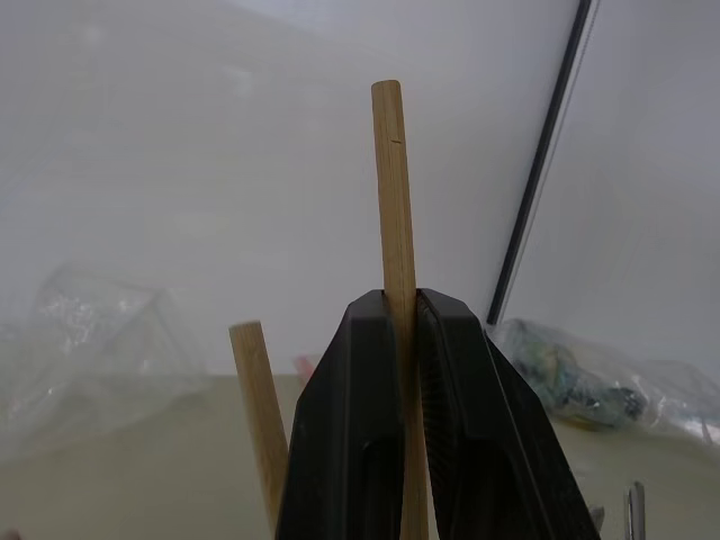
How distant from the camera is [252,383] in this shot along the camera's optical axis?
11.9 centimetres

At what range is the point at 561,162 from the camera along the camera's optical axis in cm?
85.0

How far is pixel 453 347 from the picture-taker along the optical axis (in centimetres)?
7.1

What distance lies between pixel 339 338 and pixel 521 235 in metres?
0.889

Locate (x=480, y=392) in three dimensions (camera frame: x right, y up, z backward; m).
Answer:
(0.017, -0.018, -0.064)

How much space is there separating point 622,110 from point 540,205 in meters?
0.214

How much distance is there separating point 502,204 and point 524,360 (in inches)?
13.86

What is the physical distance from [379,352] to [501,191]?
2.774ft

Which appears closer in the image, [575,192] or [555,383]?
[555,383]

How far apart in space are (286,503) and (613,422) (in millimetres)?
652

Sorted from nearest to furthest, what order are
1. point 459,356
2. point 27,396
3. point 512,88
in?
point 459,356 < point 27,396 < point 512,88

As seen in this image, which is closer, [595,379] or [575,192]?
[595,379]

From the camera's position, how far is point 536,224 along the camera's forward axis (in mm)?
894

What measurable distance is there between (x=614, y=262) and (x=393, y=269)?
2.856 feet

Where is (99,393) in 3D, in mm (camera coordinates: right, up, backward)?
(-243, -114, -412)

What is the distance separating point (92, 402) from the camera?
0.405m

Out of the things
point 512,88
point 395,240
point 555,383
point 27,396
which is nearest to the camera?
point 395,240

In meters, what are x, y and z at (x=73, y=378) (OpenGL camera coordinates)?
(-0.238, -0.089, -0.366)

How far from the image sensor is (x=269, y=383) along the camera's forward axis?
0.121 m

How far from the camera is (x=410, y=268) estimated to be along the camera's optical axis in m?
0.097

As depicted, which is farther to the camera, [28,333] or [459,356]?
[28,333]

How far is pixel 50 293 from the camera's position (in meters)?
0.416

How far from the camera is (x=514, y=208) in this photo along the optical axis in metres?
0.882
